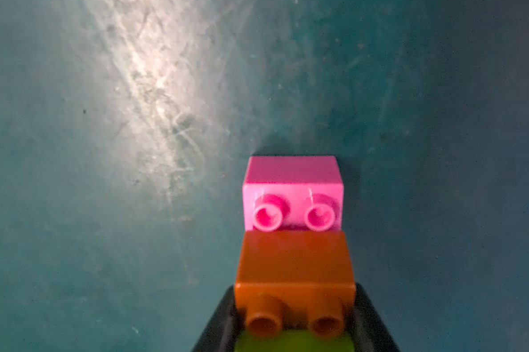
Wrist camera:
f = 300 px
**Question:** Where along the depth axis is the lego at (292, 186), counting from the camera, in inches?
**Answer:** I'd say 3.6 inches.

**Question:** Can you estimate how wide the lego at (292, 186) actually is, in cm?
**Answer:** The lego at (292, 186): about 3.1 centimeters.

